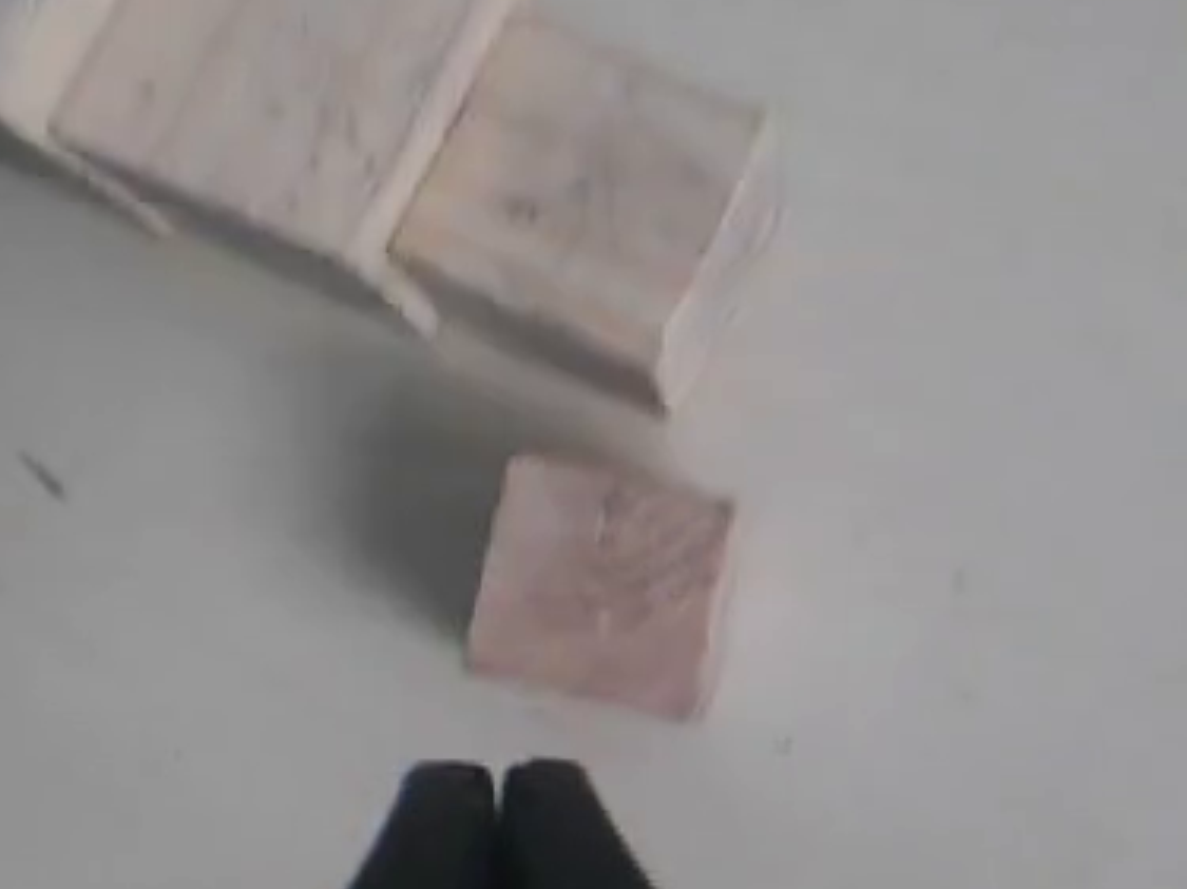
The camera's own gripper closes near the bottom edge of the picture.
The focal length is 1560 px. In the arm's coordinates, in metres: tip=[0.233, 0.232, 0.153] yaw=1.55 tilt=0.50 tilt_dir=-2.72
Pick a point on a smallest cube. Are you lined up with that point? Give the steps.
Smallest cube: at (602, 583)
Spot straight below the gripper: (667, 736)
Offset right in the picture ≈ -0.010 m
Offset up in the picture ≈ 0.024 m
Picture right, in the arm's axes = (cos(yaw), sin(yaw)) = (cos(1.55), sin(1.55)) = (0.021, 1.000)
Picture up, in the arm's axes = (-sin(yaw), cos(yaw)) = (-1.000, 0.021)
Move = offset right × picture right + offset up × picture up = -0.010 × (0.021, 1.000) + 0.024 × (-1.000, 0.021) = (-0.024, -0.009) m
Target = tip + move = (0.233, 0.232) + (-0.024, -0.009) = (0.209, 0.223) m
Distance to move = √((-0.024)² + (-0.009)²) = 0.026 m
Lined up (within 0.02 m)? 0.026 ≥ 0.02, so no
